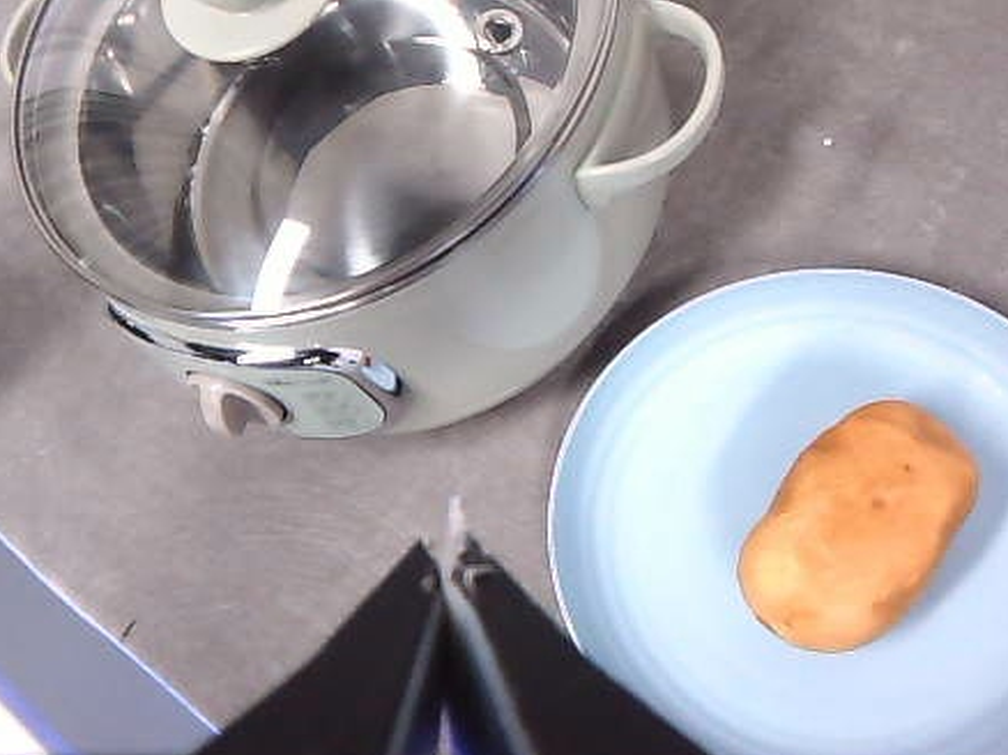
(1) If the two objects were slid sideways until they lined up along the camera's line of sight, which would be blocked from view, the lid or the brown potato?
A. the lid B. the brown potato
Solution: A
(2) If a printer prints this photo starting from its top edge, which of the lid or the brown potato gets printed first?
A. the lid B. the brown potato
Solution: A
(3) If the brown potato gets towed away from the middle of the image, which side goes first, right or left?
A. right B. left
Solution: A
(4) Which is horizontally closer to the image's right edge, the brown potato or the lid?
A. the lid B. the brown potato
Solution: B
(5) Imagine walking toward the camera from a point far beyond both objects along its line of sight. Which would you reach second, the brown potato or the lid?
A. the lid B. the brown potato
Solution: B
